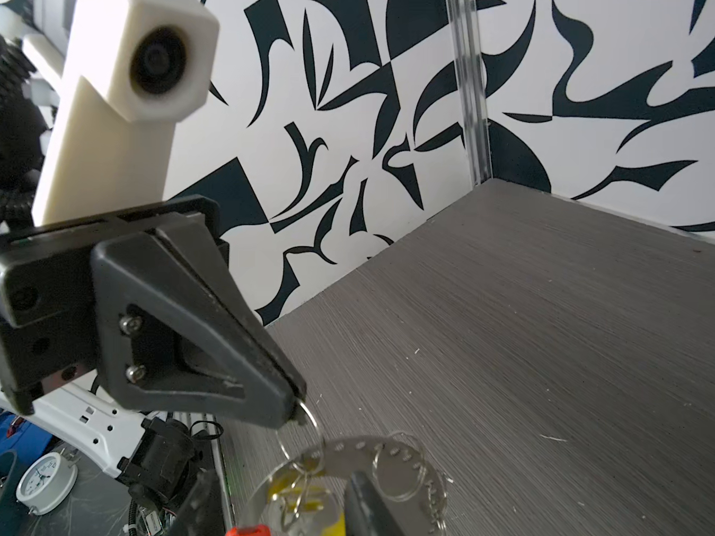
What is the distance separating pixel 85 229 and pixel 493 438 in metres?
0.46

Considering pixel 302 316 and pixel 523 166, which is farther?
pixel 523 166

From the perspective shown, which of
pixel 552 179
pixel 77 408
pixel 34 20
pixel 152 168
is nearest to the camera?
pixel 34 20

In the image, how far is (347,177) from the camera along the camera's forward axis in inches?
29.44

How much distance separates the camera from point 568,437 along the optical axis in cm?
42.6

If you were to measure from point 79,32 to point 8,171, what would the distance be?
0.310 ft

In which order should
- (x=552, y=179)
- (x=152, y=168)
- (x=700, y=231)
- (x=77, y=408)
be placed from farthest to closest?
(x=552, y=179), (x=700, y=231), (x=77, y=408), (x=152, y=168)

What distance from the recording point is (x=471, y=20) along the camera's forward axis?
723mm

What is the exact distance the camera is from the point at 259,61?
0.58 m

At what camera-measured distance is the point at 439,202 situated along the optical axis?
892 millimetres

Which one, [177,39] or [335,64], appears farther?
[335,64]

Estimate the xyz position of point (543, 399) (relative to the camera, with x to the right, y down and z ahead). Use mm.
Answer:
(209, 146, 464)

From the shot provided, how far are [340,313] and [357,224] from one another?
0.22 meters

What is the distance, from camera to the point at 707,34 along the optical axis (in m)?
0.51

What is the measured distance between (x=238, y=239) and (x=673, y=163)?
669 millimetres

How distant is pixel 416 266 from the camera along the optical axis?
27.86 inches

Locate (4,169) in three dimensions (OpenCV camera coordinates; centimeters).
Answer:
(-15.1, -4.1, 12.7)

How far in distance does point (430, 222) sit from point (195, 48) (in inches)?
28.48

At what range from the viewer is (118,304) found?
0.346 ft

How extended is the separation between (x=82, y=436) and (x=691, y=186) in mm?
845

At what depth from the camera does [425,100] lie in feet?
2.53

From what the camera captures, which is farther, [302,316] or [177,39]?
[302,316]

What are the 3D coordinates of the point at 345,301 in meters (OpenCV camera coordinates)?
(-0.030, 0.061, 0.691)
